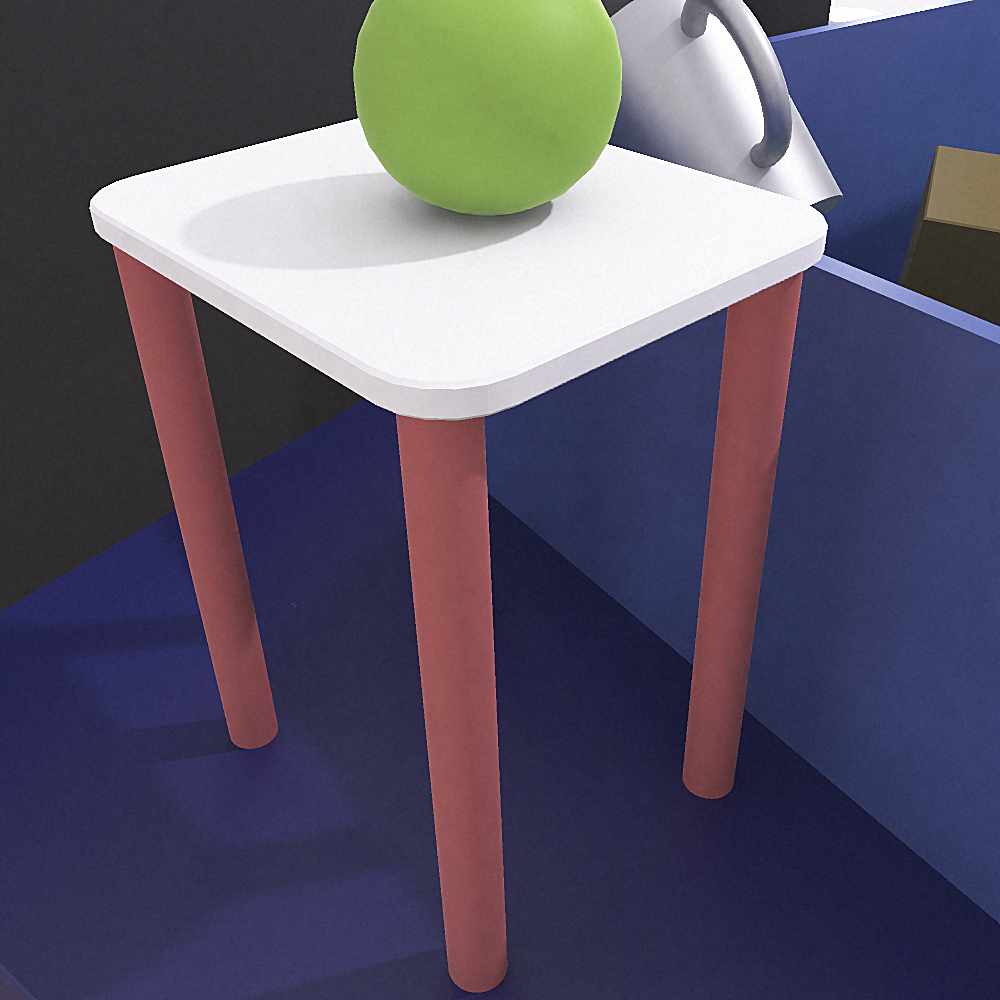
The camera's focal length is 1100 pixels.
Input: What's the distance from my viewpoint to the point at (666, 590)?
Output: 41.4 centimeters
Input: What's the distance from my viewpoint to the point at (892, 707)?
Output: 33.1 centimeters
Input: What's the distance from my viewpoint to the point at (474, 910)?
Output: 28.9 centimeters
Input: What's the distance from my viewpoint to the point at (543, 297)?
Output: 22.5 centimeters
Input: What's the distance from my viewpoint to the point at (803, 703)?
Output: 36.7 centimeters
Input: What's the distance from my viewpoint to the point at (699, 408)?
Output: 36.1 centimeters
